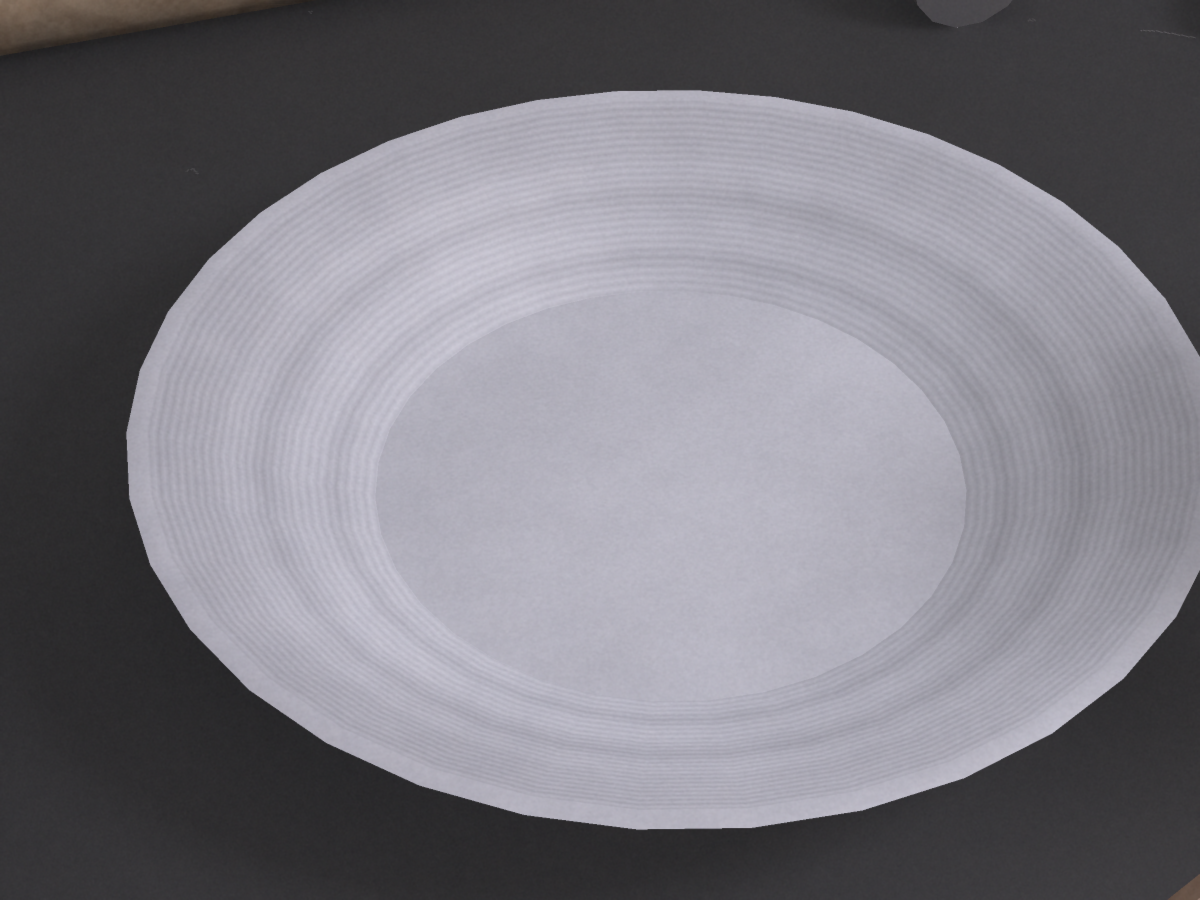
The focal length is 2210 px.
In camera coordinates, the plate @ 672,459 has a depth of 35.4 cm.
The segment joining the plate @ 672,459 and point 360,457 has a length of 5.0 cm.
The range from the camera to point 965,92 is 43.7 cm.
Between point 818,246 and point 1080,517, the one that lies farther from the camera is point 818,246.
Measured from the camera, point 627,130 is 39.6 cm away.
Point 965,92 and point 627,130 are 8.0 cm apart.
